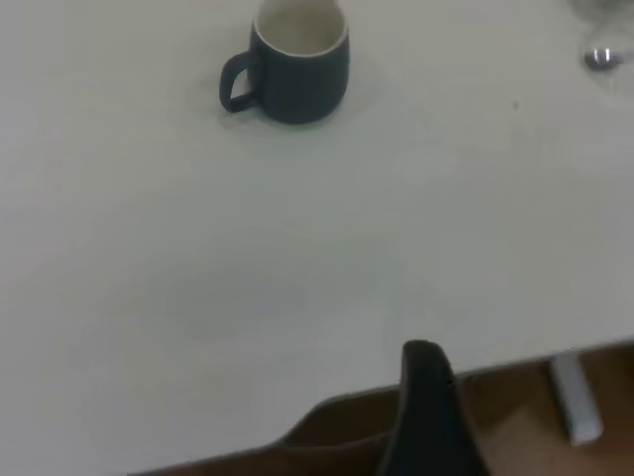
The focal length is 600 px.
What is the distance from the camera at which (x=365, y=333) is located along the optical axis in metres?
0.49

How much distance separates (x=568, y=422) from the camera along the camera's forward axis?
1.23 meters

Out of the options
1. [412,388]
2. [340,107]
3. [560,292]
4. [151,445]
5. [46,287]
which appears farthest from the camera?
[340,107]

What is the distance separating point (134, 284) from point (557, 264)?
361mm

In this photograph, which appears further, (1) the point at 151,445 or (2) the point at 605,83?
(2) the point at 605,83

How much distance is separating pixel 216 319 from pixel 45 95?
0.27 metres

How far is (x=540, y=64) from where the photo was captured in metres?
0.63

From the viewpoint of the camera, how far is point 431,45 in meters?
0.63

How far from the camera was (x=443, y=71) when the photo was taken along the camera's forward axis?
2.016 ft

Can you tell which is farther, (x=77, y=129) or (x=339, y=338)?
(x=77, y=129)

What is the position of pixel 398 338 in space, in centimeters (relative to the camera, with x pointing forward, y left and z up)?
(49.4, -6.1, -7.6)

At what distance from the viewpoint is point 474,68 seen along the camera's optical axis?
62.0 cm

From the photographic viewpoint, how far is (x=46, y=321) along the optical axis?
47.0 cm

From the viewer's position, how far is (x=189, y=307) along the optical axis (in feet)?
1.60

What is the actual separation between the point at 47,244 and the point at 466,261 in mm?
350

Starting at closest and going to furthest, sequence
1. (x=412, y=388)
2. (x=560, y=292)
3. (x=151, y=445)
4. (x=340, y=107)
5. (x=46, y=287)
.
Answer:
(x=412, y=388) < (x=151, y=445) < (x=46, y=287) < (x=560, y=292) < (x=340, y=107)

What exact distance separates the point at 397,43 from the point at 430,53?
0.114 ft

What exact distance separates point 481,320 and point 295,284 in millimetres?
158

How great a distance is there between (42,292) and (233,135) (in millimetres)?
210

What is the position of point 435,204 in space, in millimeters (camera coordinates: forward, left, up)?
(550, -101, 37)

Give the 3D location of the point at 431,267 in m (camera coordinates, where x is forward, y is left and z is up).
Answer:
(0.523, -0.093, -0.019)

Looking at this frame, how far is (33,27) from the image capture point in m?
0.59
